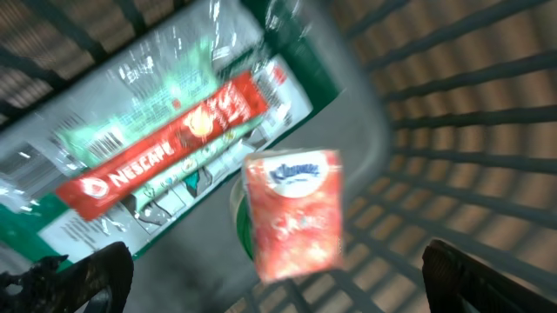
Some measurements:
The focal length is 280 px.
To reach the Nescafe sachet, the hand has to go left.
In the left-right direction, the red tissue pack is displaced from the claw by 0.9 centimetres to the right.
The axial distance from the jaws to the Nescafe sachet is 10.6 centimetres.
